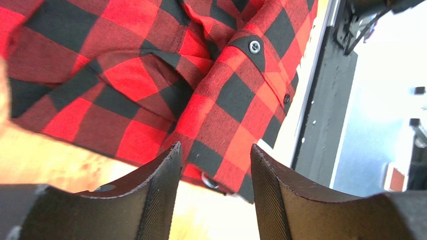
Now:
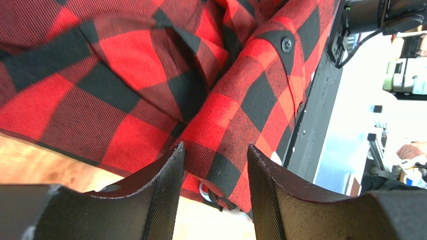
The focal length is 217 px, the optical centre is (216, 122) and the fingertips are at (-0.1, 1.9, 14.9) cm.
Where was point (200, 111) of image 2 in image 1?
[184, 110]
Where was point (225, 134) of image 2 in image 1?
[202, 125]
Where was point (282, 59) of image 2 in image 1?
[252, 60]
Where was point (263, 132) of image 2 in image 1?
[243, 122]
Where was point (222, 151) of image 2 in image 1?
[200, 139]
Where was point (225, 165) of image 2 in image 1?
[203, 149]
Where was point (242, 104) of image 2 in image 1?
[217, 101]
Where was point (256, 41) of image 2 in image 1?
[226, 48]
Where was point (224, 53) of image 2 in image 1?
[207, 63]
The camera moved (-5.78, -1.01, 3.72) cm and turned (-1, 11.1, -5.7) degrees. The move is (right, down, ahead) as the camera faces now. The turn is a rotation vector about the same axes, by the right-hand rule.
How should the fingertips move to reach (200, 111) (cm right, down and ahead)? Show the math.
Match in image 1: (184, 110)
Lens distortion: small
With the camera's turn undone = (184, 110) rotated by (1, -11.1, 5.7) degrees = (141, 100)
Disparity in x = 141 - 200 = -59 px
Pixels from centre = 141 - 216 = -75 px
Depth = (focal length * move right - pixels from centre * move ahead) / disparity = (217 * (-5.78) - (-75) * 3.72) / (-59) = (-1254.26 - (-279)) / (-59) = -975.26 / (-59) = 16.5 cm
Right of the camera = (x - centre x) * depth / focal length = (200 - 216) * 16.5 / 217 = -1.2 cm
Down from the camera = (y - centre y) * depth / focal length = (111 - 122) * 16.5 / 217 = -0.8 cm
Offset = (right, down, depth) - fingertips = (-1.2, -0.8, 16.5) - (-0.1, 1.9, 14.9) = (-1.1, -2.7, 1.6) cm
Is that point where the fingertips would close? no
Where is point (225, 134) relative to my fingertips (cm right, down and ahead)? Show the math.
Match in image 1: (202, 125)
Lens distortion: small
With the camera's turn undone = (202, 125) rotated by (1, -11.1, 5.7) degrees = (159, 118)
Disparity in x = 159 - 225 = -66 px
Pixels from centre = 159 - 216 = -57 px
Depth = (focal length * move right - pixels from centre * move ahead) / disparity = (217 * (-5.78) - (-57) * 3.72) / (-66) = (-1254.26 - (-212.04)) / (-66) = -1042.22 / (-66) = 15.8 cm
Right of the camera = (x - centre x) * depth / focal length = (225 - 216) * 15.8 / 217 = 0.7 cm
Down from the camera = (y - centre y) * depth / focal length = (134 - 122) * 15.8 / 217 = 0.9 cm
Offset = (right, down, depth) - fingertips = (0.7, 0.9, 15.8) - (-0.1, 1.9, 14.9) = (0.8, -1.0, 0.9) cm
Is that point where the fingertips would close? maybe
